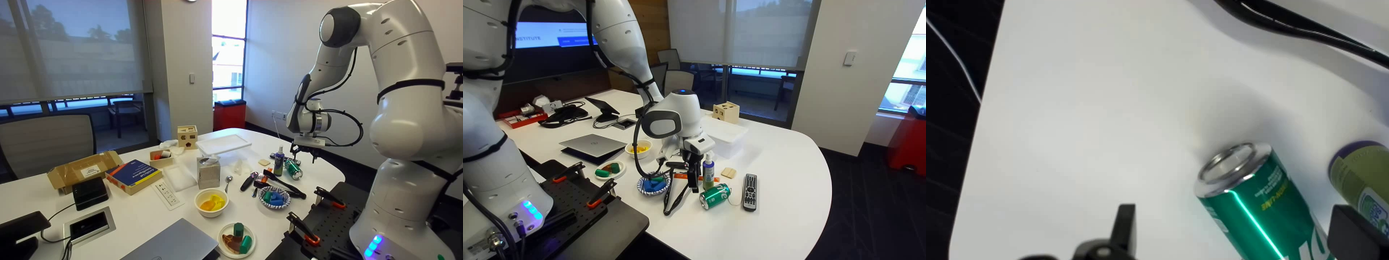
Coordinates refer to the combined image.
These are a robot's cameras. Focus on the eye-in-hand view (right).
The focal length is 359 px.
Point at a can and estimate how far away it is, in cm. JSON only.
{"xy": [1264, 220], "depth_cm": 23.9}
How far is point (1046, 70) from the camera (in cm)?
28.2
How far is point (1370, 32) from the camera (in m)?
0.268
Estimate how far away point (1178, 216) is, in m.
0.341
